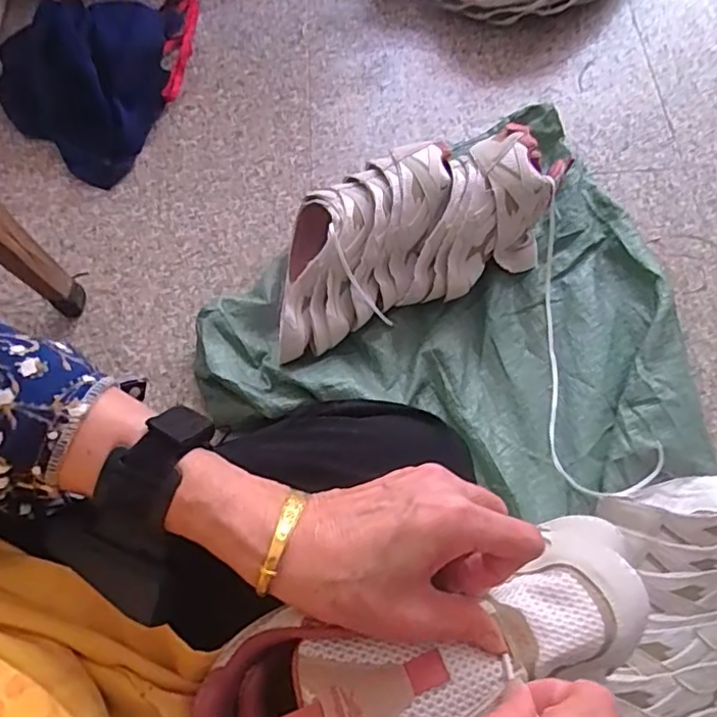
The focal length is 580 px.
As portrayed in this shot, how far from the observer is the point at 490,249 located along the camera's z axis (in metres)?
0.828

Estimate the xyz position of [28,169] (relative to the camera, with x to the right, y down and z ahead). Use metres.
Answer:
(-0.595, -0.341, 1.047)

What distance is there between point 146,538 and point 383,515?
0.366ft

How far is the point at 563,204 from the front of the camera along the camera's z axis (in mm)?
905

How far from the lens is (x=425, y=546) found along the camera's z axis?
265mm

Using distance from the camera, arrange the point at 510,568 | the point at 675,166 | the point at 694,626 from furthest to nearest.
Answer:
the point at 675,166 > the point at 694,626 > the point at 510,568

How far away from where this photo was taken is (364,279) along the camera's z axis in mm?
809

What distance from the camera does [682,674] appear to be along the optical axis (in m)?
0.556

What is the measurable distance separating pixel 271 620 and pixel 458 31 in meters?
1.236

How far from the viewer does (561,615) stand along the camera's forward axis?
30.7 cm

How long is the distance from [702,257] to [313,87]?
761mm

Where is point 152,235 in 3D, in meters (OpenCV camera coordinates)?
(-0.338, -0.202, 0.954)

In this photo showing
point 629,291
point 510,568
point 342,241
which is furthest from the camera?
point 629,291

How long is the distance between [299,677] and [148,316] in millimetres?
704

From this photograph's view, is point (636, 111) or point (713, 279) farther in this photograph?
point (636, 111)

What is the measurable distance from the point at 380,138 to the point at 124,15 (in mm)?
584

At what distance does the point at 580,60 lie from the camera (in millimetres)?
1117

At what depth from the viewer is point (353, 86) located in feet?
3.662

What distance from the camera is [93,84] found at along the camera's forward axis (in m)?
0.968

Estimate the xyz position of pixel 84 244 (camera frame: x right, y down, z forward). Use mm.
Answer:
(-449, -186, 951)

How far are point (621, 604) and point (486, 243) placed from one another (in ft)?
1.930

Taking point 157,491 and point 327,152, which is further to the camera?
point 327,152

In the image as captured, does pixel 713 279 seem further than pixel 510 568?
Yes
